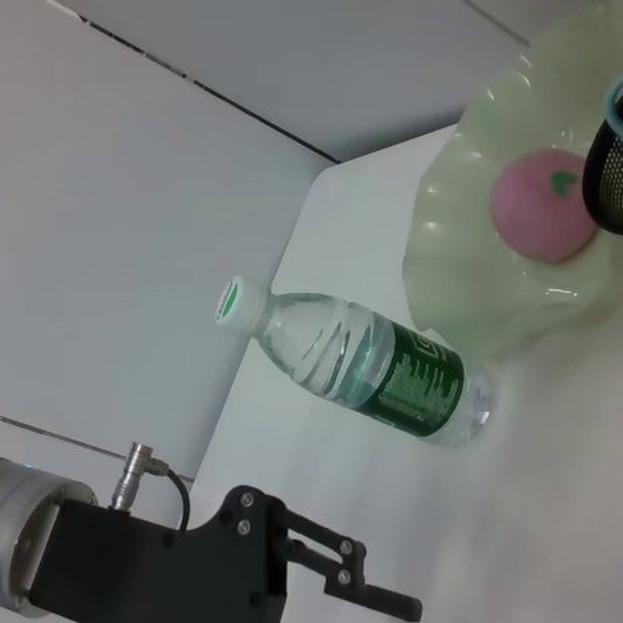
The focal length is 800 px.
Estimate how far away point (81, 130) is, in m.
0.810
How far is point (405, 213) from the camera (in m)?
0.687
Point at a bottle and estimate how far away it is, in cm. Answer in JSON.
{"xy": [364, 363], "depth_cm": 45.1}
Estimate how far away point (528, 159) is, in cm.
47.4
